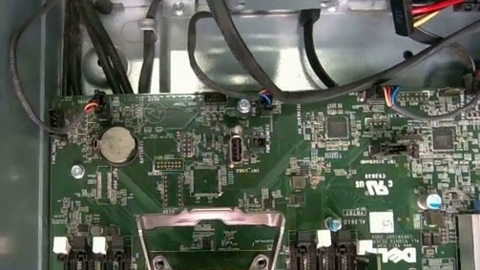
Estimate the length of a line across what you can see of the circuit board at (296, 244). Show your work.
Physical size: about 20.7 cm
Edges: (71, 244), (456, 244)
Size in pixels = 456 - 71 = 385 px
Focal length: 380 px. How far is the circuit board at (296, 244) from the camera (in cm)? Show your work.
Depth = focal length * physical size / size in pixels = 380 * 20.7 / 385 = 20.4 cm
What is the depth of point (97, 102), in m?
0.197
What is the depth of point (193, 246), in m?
0.209
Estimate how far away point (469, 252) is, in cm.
19.6
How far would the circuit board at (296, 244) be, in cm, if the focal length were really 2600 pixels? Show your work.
Depth = focal length * physical size / size in pixels = 2600 * 20.7 / 385 = 139.8 cm
